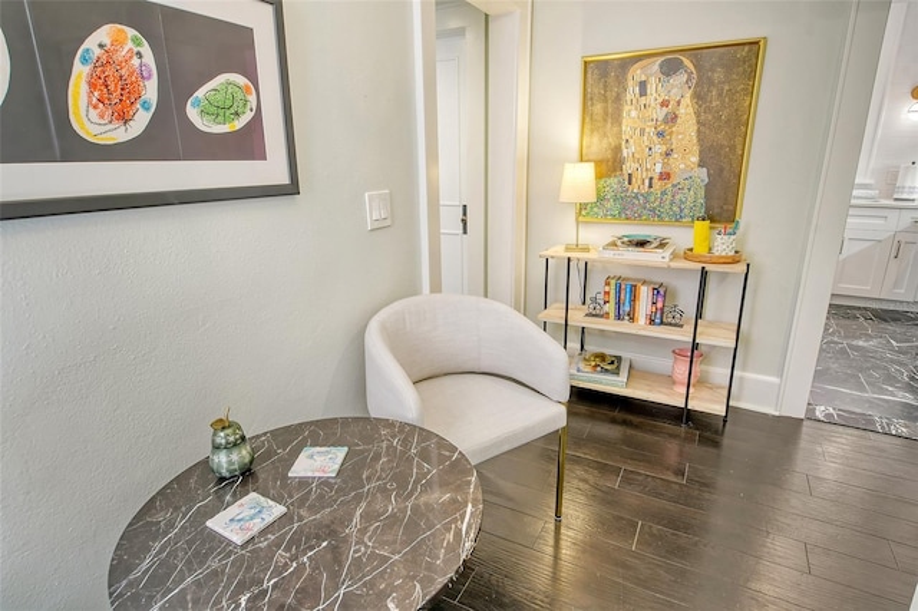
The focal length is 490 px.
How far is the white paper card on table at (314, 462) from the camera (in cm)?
116.8
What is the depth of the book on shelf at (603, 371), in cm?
276.6
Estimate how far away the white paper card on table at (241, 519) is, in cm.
98.8
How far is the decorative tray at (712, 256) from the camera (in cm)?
238.5
